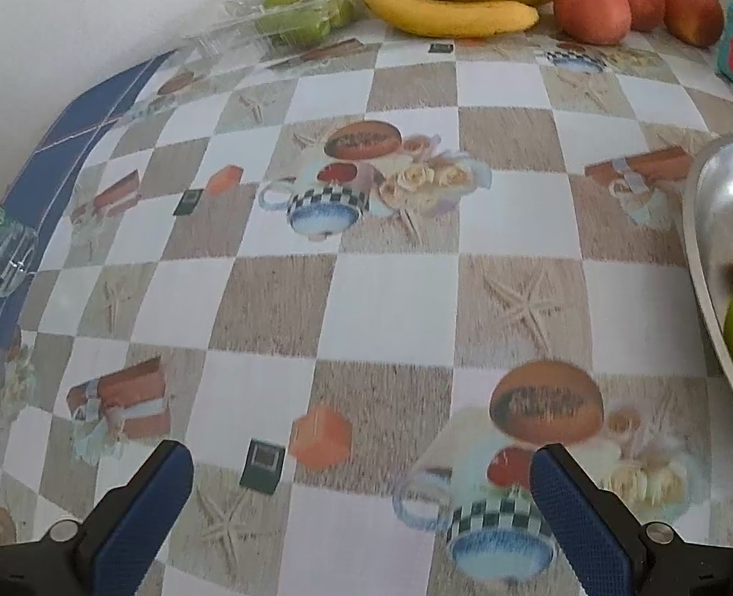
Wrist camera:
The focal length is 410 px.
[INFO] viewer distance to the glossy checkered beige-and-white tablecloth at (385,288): 8.3 inches.
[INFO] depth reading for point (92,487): 7.5 inches.
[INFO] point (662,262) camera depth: 7.1 inches.
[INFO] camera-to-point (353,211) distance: 9.4 inches.
